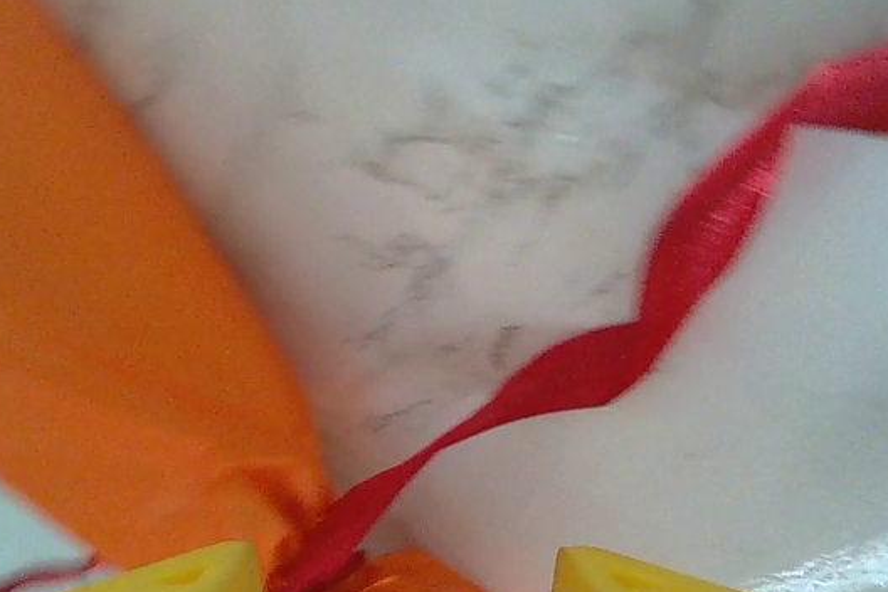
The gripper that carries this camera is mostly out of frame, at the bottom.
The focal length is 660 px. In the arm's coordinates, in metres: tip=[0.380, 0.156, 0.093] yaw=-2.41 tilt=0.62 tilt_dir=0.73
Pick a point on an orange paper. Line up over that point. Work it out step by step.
Orange paper: at (58, 317)
Spot straight below the gripper: (612, 361)
Error right in the image ≈ -0.116 m
Error up in the image ≈ 0.006 m
Image right, in the arm's axes = (cos(yaw), sin(yaw)) = (cos(-2.41), sin(-2.41)) = (-0.744, -0.668)
Image up, in the arm's axes = (-sin(yaw), cos(yaw)) = (0.668, -0.744)
Move = error right * image right + error up * image up = -0.116 * (-0.744, -0.668) + 0.006 * (0.668, -0.744) = (0.090, 0.073) m
Target = tip + move = (0.380, 0.156) + (0.090, 0.073) = (0.470, 0.229) m
Distance to move = sqrt(0.090^2 + 0.073^2) = 0.116 m
Lined up before the move (within 0.02 m)? 0.116 >= 0.02, so no
